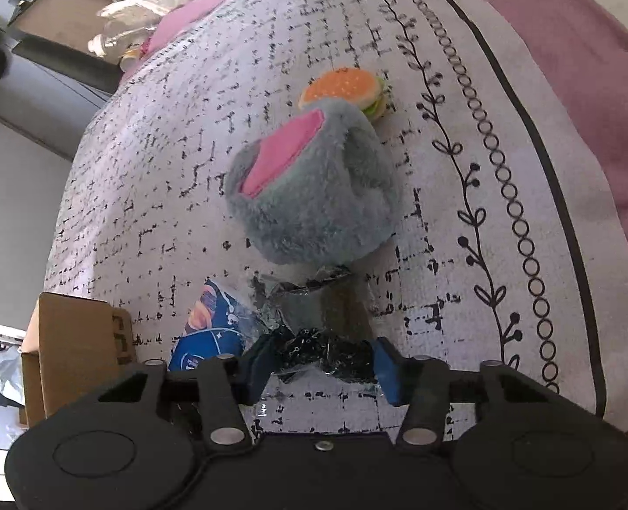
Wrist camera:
Point to the small burger plush. -> column 345, row 90
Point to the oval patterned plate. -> Not found.
